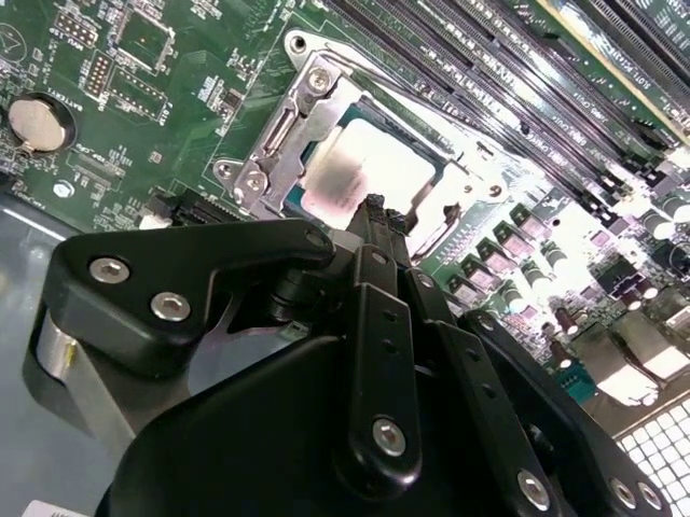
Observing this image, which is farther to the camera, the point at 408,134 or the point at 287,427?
the point at 408,134

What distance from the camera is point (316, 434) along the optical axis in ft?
0.22

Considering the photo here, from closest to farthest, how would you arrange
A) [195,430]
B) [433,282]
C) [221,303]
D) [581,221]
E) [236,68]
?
[195,430]
[221,303]
[433,282]
[236,68]
[581,221]

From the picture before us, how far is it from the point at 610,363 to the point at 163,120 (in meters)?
0.21

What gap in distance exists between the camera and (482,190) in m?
0.17

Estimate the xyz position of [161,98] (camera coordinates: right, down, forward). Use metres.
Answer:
(-0.067, -0.059, 0.157)

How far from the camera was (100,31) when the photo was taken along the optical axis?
0.15 m

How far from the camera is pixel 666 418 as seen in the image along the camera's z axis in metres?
0.18

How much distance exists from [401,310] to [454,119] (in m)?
0.09

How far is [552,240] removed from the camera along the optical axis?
185 mm

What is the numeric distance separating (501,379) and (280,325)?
0.185 feet

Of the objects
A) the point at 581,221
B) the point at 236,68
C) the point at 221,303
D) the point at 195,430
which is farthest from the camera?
the point at 581,221

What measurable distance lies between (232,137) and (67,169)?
7.1 cm

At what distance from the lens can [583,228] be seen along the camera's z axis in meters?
0.18

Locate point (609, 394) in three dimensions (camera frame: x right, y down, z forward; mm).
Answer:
(121, 63, 191)

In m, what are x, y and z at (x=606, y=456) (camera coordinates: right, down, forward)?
(0.053, 0.040, 0.084)

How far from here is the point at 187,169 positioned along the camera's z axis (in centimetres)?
17.2

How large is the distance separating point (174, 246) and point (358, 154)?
0.298 feet

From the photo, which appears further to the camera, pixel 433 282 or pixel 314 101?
pixel 314 101

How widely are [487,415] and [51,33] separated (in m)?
0.18

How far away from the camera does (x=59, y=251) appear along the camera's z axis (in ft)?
0.23

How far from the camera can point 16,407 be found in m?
0.24
